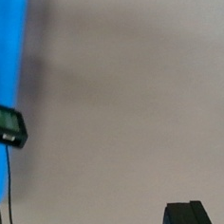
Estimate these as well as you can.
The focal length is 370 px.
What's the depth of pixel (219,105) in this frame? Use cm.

41.2 cm.

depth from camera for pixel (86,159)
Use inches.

18.1 in.

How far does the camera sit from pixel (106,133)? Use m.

0.443 m.

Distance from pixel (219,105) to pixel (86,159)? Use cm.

17.2 cm.

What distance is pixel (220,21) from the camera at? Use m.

0.380 m.

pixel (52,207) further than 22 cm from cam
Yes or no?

Yes.

